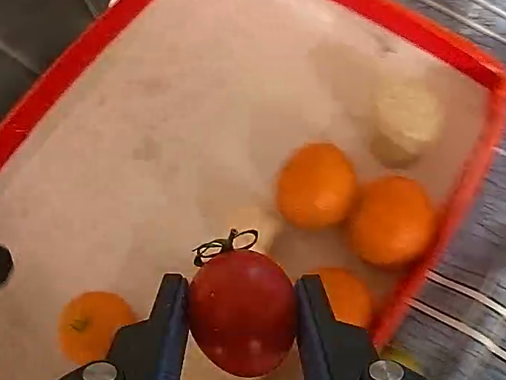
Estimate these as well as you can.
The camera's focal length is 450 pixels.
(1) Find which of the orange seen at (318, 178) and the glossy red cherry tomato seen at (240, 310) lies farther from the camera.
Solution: orange
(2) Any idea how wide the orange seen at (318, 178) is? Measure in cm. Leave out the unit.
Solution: 3.1
